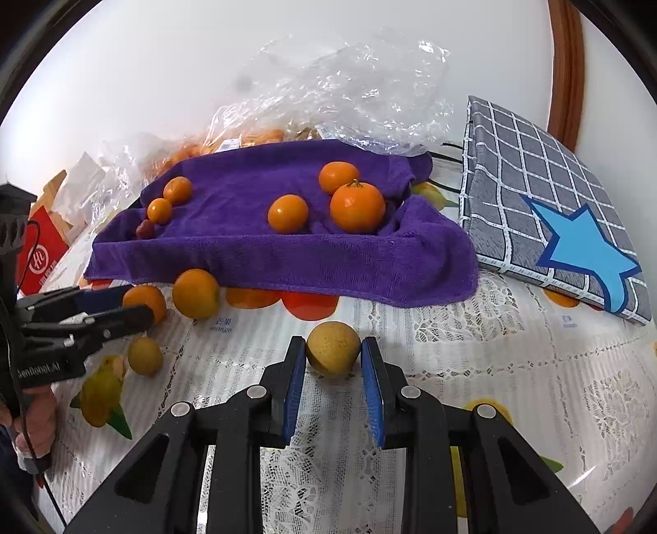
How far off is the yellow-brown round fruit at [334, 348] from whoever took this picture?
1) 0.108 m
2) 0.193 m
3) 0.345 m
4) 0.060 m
1) 0.108 m
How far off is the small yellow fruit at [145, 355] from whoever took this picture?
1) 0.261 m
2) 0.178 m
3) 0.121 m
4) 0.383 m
3) 0.121 m
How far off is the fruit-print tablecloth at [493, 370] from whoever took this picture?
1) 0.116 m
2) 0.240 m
1) 0.116 m
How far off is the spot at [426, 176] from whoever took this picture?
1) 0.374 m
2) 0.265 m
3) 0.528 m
2) 0.265 m
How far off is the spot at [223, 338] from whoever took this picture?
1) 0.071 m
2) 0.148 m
2) 0.148 m
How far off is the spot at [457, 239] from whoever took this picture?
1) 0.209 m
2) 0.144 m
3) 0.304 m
2) 0.144 m
